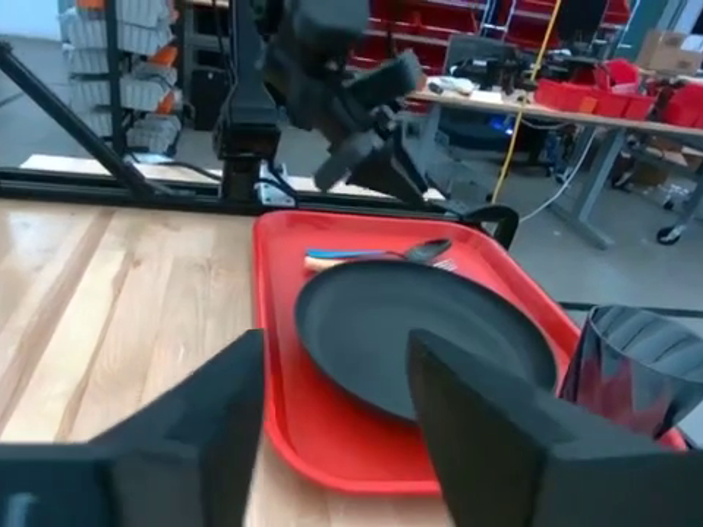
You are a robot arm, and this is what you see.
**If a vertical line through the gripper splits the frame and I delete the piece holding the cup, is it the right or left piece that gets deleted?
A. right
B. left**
A

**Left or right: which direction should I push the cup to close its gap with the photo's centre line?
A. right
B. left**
B

